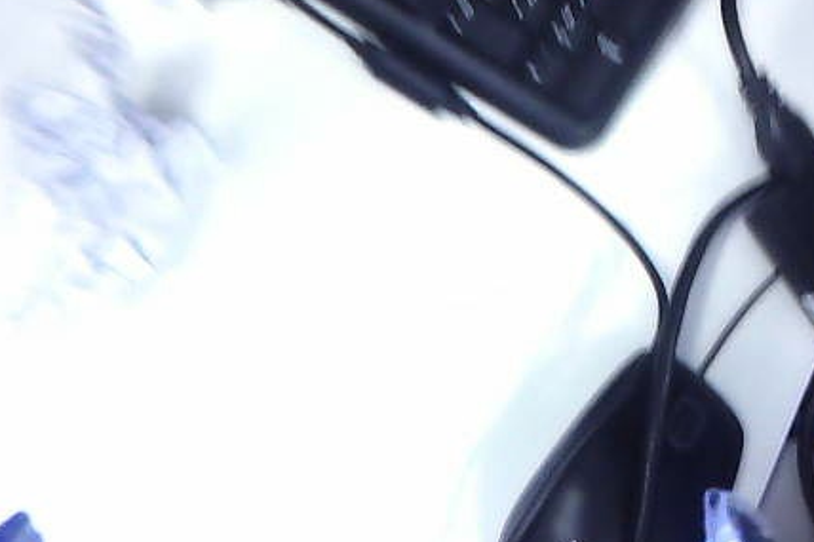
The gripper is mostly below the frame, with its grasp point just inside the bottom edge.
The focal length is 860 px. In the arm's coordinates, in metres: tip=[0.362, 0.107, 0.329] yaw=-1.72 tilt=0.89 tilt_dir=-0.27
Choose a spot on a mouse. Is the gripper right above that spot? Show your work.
Mouse: at (620, 501)
Where the gripper would land: (338, 488)
Gap right in the picture ≈ 0.095 m
Gap up in the picture ≈ -0.002 m
Picture right, in the arm's axes = (cos(yaw), sin(yaw)) = (cos(-1.72), sin(-1.72)) = (-0.149, -0.989)
Picture up, in the arm's axes = (-sin(yaw), cos(yaw)) = (0.989, -0.149)
Move = gap right × picture right + gap up × picture up = 0.095 × (-0.149, -0.989) + (-0.002) × (0.989, -0.149) = (-0.016, -0.094) m
Goal = tip + move = (0.362, 0.107) + (-0.016, -0.094) = (0.346, 0.013) m
Distance to move = √((-0.016)² + (-0.094)²) = 0.095 m
Lined up (within 0.02 m)? 0.095 ≥ 0.02, so no
